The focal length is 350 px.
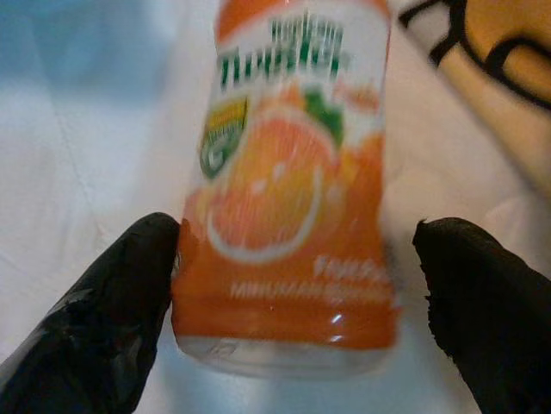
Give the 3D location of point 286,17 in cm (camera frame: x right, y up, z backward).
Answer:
(0.3, 4.8, -9.0)

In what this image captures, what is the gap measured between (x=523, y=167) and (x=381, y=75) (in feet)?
0.245

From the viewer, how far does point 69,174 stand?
0.125 metres

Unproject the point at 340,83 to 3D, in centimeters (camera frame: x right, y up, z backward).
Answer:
(1.6, 2.9, -8.4)

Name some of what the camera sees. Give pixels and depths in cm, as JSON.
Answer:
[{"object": "orange drink bottle", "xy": [288, 185], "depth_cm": 7.9}]

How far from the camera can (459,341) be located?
78 millimetres

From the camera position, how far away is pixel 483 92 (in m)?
0.129

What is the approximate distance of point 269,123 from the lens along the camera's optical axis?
8.3cm

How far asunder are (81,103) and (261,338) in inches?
4.48

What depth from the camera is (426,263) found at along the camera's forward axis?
3.68 inches

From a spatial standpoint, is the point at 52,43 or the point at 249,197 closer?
the point at 249,197

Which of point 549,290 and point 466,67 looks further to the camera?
point 466,67

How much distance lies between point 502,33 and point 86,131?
0.494 feet

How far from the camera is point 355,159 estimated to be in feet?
0.266

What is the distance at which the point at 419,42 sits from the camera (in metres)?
0.138

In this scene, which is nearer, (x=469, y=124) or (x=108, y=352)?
(x=108, y=352)

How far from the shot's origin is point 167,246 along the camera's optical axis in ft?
0.283

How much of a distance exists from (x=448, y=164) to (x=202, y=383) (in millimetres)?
116
